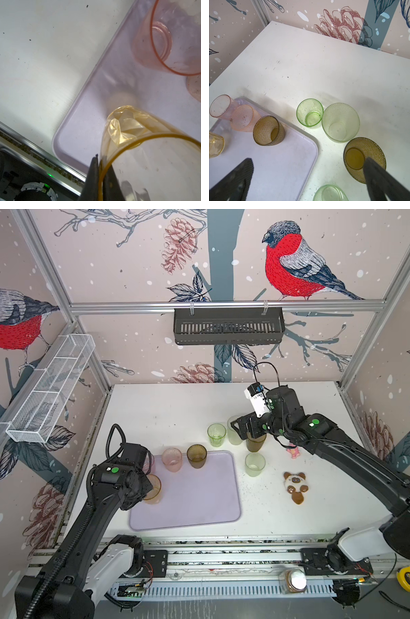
Say whether the lavender tray seen at x=273, y=167 is less than 700 mm from the pincer tips. Yes or no? Yes
